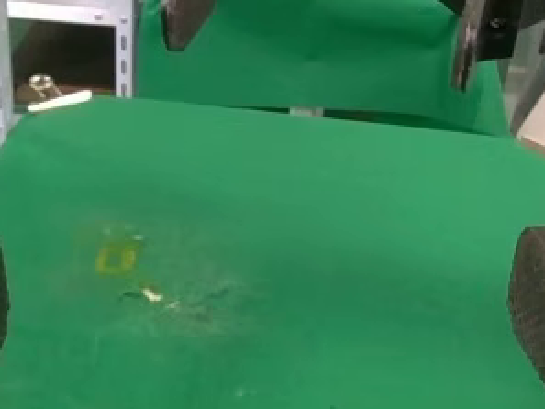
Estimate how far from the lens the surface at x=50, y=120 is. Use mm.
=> around 817 mm
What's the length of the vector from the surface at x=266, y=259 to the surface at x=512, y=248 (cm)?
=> around 21.7 cm
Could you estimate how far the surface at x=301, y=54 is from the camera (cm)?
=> around 135.8 cm
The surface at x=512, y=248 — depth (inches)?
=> around 28.1 in
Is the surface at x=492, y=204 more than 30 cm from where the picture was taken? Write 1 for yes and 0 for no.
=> 1
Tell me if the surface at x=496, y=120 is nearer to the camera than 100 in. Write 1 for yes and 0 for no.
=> 1
